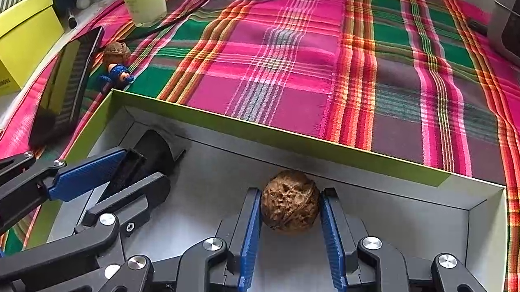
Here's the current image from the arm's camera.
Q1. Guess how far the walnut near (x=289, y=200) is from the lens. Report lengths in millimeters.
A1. 107

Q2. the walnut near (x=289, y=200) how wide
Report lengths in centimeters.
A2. 2.7

